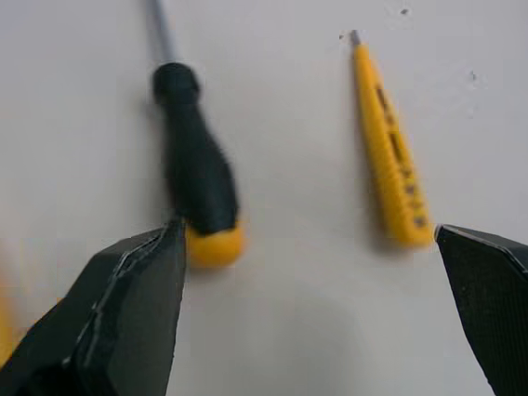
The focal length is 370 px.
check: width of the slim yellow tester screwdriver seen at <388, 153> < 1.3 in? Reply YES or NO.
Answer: YES
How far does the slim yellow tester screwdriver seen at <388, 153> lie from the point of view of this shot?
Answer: Maybe 16.0 cm.
